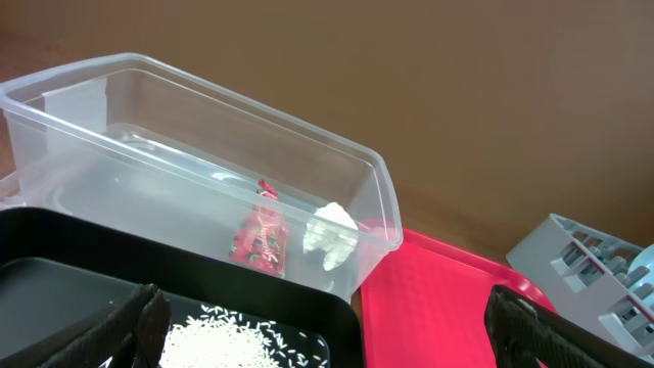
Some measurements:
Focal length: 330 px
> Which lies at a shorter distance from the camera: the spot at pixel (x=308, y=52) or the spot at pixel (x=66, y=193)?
spot at pixel (x=66, y=193)
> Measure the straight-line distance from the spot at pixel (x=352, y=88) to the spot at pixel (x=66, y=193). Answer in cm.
42.5
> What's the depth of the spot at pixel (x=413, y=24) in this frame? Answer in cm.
51.5
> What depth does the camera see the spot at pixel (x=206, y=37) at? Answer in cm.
53.1
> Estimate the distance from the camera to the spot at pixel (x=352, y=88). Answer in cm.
56.7
